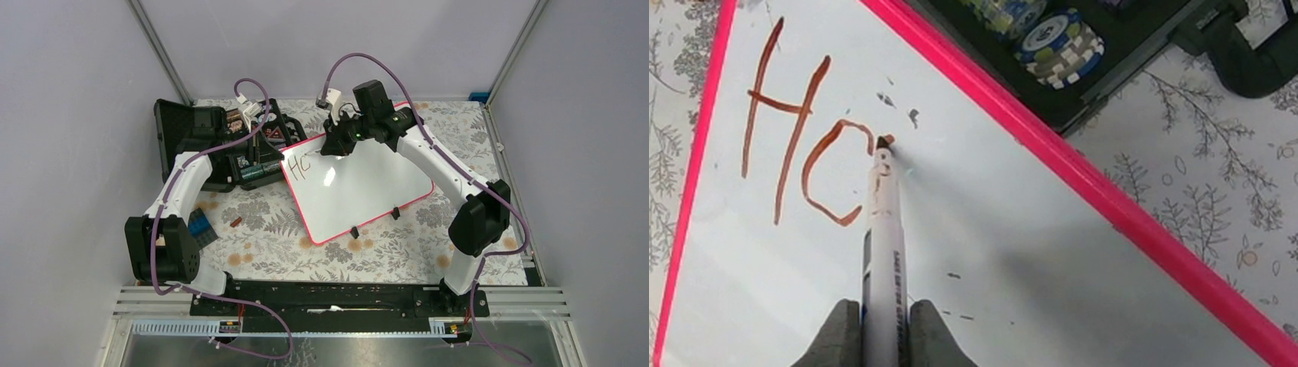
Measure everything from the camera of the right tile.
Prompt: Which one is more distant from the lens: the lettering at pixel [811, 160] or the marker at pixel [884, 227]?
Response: The lettering

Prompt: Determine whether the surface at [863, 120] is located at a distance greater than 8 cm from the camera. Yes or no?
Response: Yes

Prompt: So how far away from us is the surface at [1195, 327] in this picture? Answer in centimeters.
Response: 14.9 cm

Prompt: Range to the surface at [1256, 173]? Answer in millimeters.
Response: 388 mm

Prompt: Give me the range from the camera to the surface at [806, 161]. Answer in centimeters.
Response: 20.5 cm

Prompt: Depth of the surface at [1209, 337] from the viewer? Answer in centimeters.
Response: 14.8 cm

